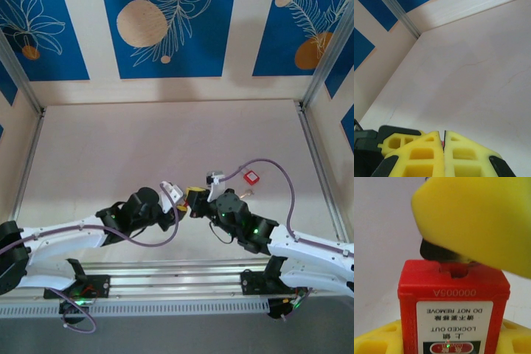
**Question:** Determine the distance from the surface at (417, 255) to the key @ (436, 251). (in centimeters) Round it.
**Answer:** That's roughly 22 cm.

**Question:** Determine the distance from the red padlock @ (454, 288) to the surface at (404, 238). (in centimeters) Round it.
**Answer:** That's roughly 25 cm.

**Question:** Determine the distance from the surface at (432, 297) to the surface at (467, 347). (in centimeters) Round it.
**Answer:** That's roughly 3 cm.

